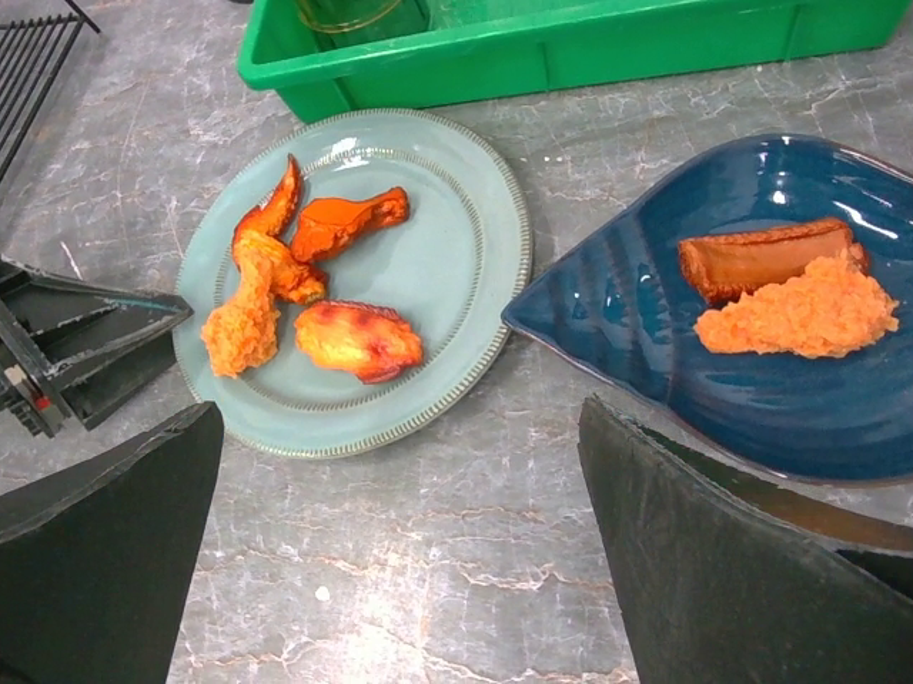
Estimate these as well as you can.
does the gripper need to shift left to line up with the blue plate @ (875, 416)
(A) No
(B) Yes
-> A
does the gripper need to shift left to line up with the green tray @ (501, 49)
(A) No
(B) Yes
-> A
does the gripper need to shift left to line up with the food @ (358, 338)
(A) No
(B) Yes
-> B
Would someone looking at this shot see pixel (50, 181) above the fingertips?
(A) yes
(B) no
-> A
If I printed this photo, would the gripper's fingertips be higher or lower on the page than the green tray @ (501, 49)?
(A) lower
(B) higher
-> A
